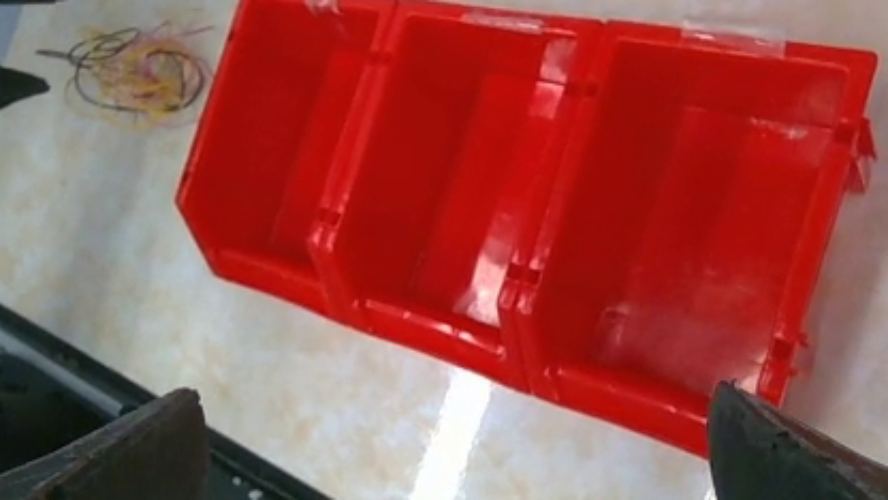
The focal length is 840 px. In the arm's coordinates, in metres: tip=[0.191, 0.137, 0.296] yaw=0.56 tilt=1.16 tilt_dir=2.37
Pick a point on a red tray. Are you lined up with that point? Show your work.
Red tray: at (577, 208)
Where the gripper would land, going straight down: (751, 452)
Error right in the image ≈ -0.057 m
Error up in the image ≈ 0.107 m
Image right, in the arm's axes = (cos(yaw), sin(yaw)) = (cos(0.56), sin(0.56)) = (0.847, 0.531)
Image up, in the arm's axes = (-sin(yaw), cos(yaw)) = (-0.531, 0.847)
Move = error right * image right + error up * image up = -0.057 * (0.847, 0.531) + 0.107 * (-0.531, 0.847) = (-0.105, 0.060) m
Goal = tip + move = (0.191, 0.137) + (-0.105, 0.060) = (0.086, 0.197) m
Distance to move = sqrt((-0.105)^2 + 0.060^2) = 0.121 m
Lined up (within 0.02 m)? 0.121 >= 0.02, so no
